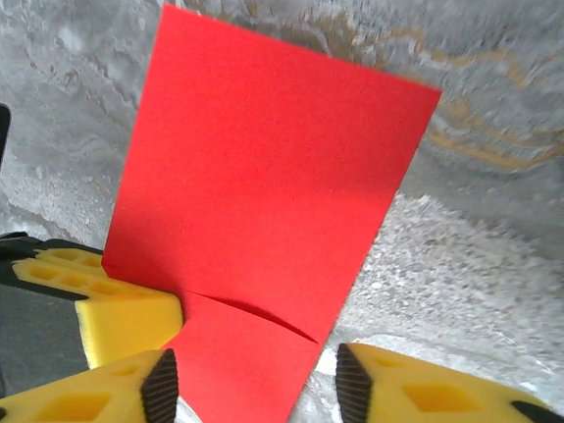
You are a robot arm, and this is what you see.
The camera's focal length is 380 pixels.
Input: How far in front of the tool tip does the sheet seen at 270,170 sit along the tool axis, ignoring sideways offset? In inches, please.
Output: approximately 2.2in
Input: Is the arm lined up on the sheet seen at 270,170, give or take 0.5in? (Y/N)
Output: N
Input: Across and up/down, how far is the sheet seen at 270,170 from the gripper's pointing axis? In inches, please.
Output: right by 0.2in; up by 1.2in
